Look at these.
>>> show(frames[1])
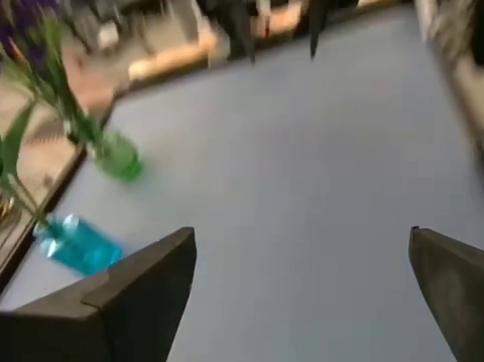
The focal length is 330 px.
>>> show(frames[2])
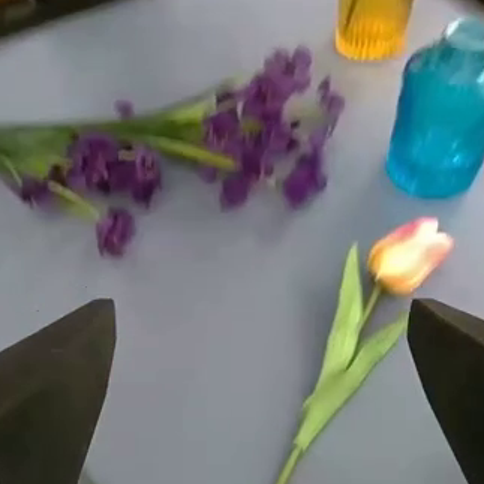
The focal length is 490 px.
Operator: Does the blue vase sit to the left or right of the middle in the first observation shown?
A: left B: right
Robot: A
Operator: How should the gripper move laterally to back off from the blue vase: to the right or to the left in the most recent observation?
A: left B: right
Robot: A
